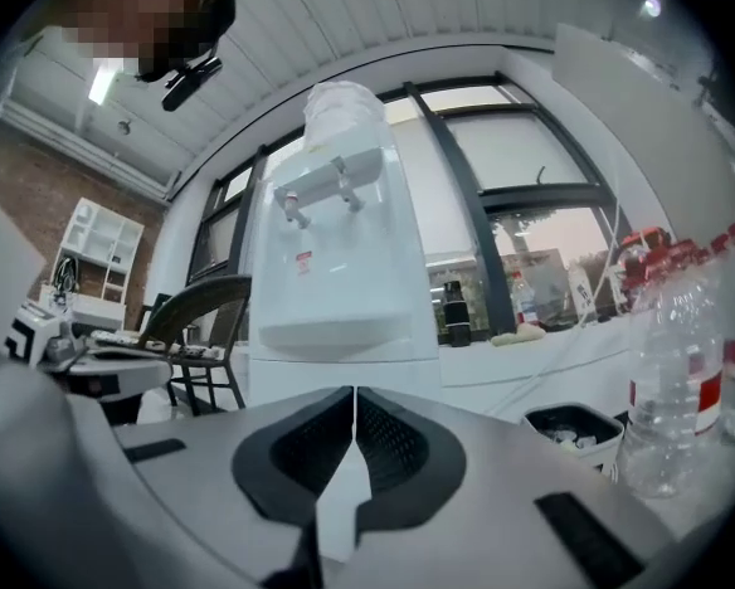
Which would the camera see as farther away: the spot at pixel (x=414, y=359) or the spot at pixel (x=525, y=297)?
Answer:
spot at pixel (x=525, y=297)
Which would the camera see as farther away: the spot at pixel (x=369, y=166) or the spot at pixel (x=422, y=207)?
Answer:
spot at pixel (x=422, y=207)
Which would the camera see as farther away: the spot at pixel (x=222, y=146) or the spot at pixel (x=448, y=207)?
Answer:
spot at pixel (x=222, y=146)
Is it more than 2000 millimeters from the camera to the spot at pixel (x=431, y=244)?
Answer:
no
